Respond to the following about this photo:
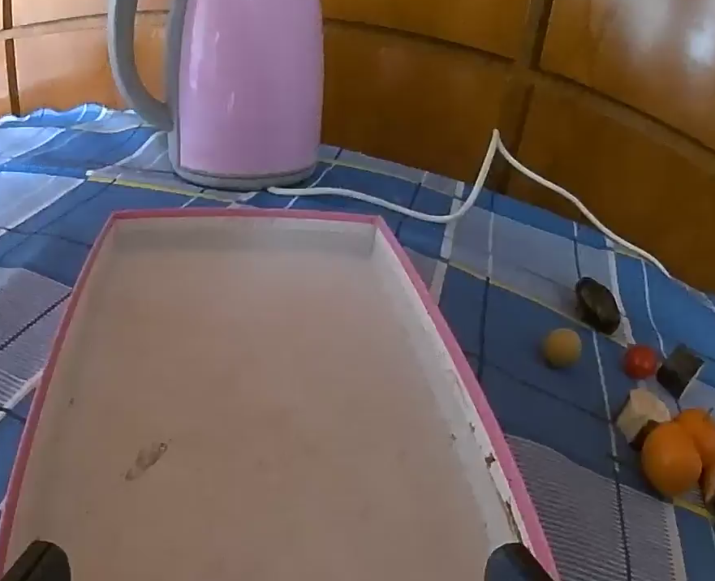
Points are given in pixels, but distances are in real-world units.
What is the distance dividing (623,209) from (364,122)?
1.065ft

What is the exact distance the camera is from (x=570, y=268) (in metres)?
0.454

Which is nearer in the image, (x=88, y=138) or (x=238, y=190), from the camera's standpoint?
(x=238, y=190)

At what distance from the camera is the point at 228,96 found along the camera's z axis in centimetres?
39.9

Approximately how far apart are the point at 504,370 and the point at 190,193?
11.86 inches

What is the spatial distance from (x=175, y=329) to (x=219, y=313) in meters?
0.029

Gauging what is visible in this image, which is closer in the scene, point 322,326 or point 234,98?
point 322,326

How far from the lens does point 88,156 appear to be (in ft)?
1.634

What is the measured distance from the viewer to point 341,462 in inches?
8.09

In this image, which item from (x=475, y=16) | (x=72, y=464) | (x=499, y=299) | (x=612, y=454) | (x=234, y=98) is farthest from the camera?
(x=475, y=16)

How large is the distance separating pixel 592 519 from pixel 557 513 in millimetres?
22

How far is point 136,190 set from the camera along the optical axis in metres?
0.424

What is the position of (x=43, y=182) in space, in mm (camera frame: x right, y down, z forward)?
(-310, -127, 432)

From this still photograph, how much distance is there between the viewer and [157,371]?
0.755ft

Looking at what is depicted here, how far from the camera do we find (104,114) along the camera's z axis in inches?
25.19

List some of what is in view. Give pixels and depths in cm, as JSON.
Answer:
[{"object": "pink electric kettle", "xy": [248, 68], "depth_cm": 39.0}, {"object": "shallow pink-rimmed tray", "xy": [280, 441], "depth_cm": 20.9}]

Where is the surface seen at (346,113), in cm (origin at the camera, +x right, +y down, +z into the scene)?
(-0.7, -21.7, 58.3)

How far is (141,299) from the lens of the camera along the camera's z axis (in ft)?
0.912
